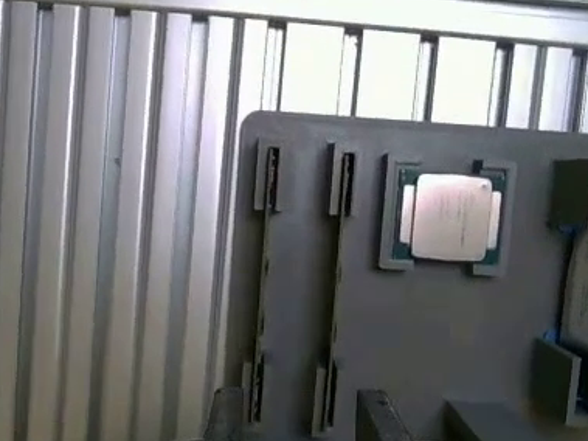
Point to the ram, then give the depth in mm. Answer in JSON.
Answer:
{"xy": [337, 294], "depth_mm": 312}

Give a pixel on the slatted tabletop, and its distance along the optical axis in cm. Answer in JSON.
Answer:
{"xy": [67, 239], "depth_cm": 31.5}

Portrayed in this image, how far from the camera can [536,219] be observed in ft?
1.062

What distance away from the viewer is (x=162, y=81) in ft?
1.029

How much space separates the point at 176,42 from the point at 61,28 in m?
0.060

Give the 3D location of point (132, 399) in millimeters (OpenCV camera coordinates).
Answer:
(-86, 96, 320)

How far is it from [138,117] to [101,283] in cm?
9.0

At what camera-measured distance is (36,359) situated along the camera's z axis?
31.5 cm

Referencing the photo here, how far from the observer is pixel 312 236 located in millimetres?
316

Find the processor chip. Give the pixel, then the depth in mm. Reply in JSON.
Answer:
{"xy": [449, 219], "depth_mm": 307}

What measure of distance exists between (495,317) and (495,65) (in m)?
0.132

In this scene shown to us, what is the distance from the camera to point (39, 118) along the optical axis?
0.313 m

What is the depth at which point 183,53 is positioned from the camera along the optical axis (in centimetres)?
31.4

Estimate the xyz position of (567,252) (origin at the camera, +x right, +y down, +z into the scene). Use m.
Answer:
(0.141, 0.017, 0.326)

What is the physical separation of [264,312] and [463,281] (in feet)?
0.342

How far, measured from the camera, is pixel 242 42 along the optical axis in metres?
0.316

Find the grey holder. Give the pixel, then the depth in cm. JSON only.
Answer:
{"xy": [438, 348], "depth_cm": 32.4}

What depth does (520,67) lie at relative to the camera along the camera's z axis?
32.7 centimetres
